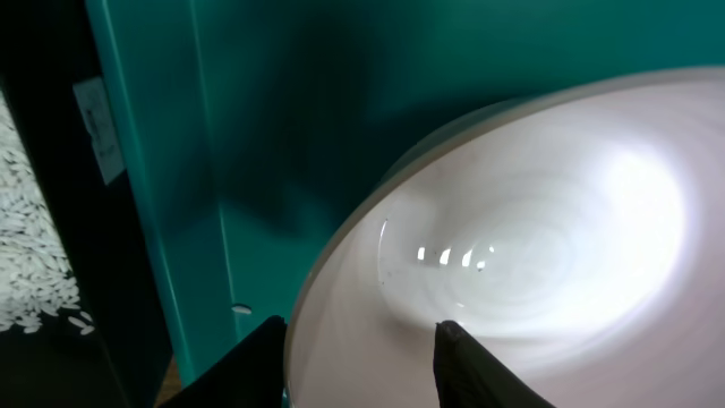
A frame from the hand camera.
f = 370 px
Query: what move, relative to the hand itself, reaches the teal tray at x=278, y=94
I need it in inches.
Result: Left: 0.9 inches; up: 2.2 inches; forward: 1.2 inches
